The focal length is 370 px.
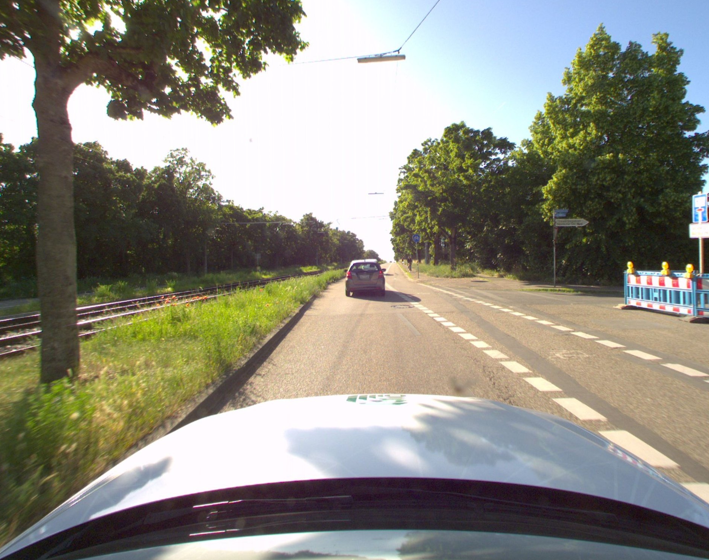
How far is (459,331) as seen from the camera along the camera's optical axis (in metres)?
7.29

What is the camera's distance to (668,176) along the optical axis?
16.7 metres

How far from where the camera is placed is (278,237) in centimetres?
7712

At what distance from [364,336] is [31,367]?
4.92 meters

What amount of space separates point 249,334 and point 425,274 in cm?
2530

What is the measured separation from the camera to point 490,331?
7368 mm

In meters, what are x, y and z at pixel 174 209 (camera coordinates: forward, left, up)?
(37.43, 18.08, 7.12)

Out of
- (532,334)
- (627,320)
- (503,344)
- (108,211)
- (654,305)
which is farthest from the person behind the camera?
(108,211)

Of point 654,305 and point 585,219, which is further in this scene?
point 585,219

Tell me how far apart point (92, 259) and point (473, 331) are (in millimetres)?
37685

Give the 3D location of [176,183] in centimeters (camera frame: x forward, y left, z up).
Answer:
(4277, 2059, 1108)

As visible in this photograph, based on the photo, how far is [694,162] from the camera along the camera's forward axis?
16.5 metres

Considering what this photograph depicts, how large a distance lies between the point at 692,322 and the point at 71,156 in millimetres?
11406

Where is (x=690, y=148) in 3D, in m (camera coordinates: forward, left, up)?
(16.54, -16.29, 6.24)

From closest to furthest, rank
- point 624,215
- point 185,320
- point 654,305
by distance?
point 185,320, point 654,305, point 624,215

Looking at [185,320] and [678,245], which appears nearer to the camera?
[185,320]

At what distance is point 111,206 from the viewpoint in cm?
3050

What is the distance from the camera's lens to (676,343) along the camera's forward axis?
6.01 meters

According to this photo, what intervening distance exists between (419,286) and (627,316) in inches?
431

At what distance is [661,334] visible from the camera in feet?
21.8

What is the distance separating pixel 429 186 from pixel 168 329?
19947 mm

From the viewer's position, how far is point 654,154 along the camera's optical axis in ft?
52.3

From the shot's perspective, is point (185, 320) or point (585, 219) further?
point (585, 219)
